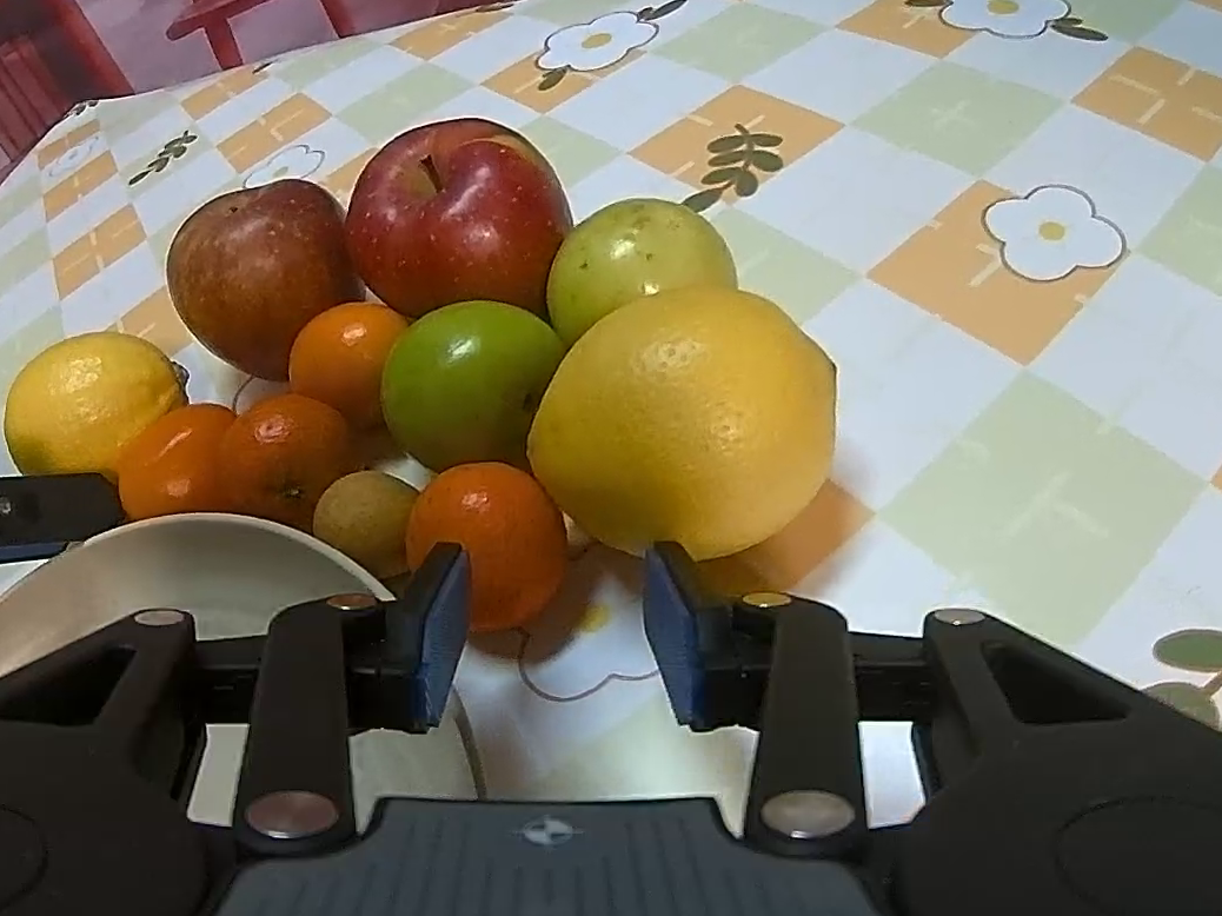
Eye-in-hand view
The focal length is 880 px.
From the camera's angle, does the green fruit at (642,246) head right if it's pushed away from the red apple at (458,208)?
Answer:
yes
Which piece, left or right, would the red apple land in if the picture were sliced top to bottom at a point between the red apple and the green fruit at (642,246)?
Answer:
left
